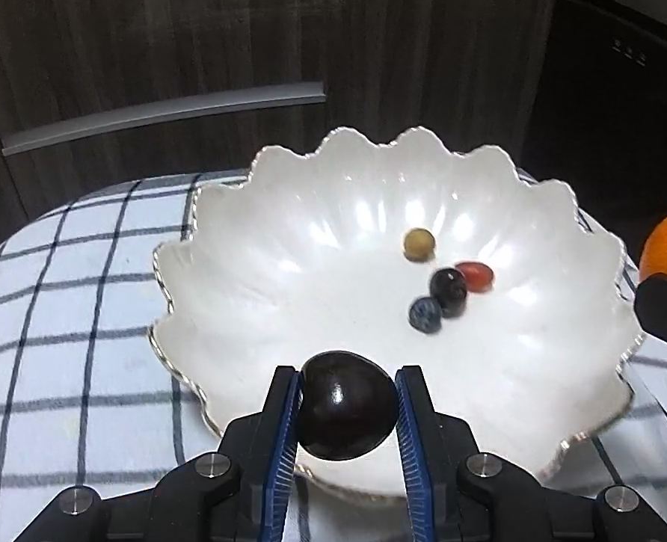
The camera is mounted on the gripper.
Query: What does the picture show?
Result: A black gripper with blue-lined jaws holds a dark, shiny round fruit at the near edge of a scalloped white bowl containing a few small fruits, on a checked cloth.
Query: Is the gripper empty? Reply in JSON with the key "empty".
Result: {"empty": false}
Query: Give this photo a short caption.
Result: Gripper holding a dark round fruit
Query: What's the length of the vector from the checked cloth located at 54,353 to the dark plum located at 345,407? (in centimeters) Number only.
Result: 25.8
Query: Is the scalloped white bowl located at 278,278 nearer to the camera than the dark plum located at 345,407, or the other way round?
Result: dark plum
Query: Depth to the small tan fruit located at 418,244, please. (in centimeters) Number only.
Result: 32.4
